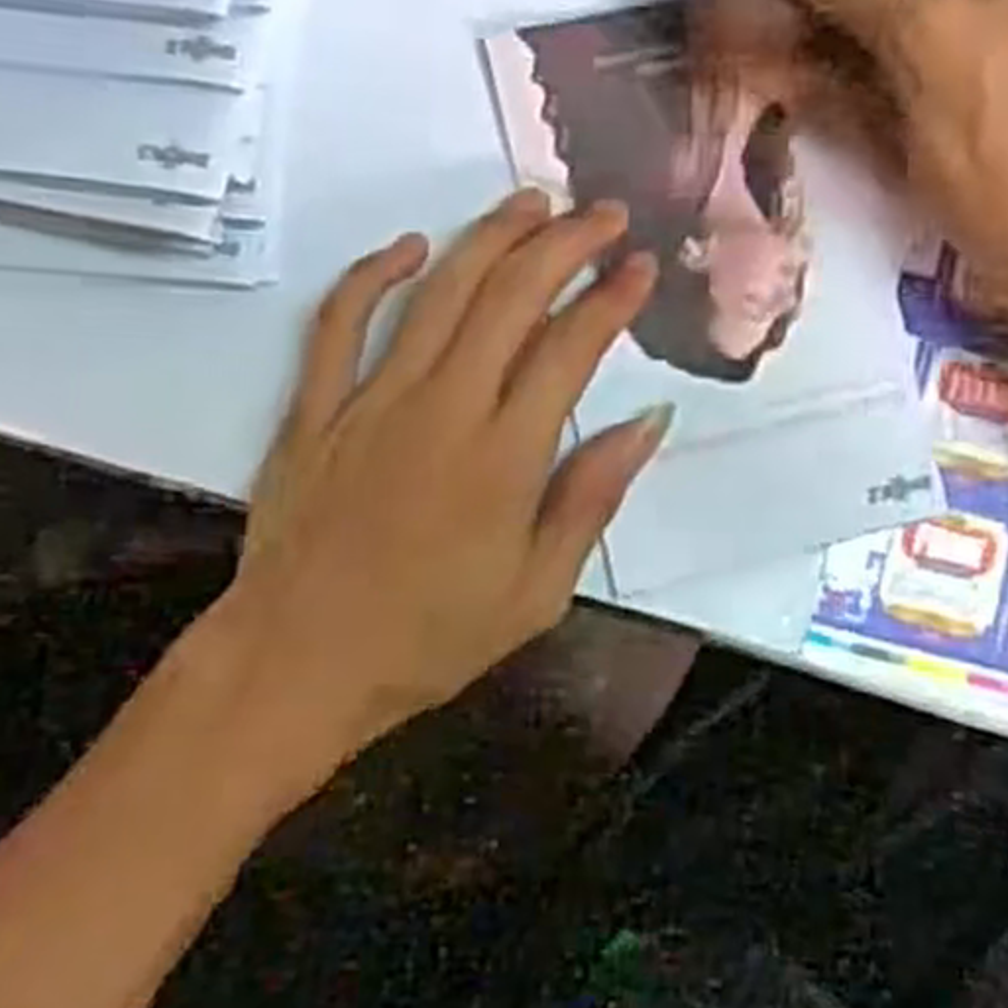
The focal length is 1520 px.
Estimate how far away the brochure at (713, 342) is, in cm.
46.0
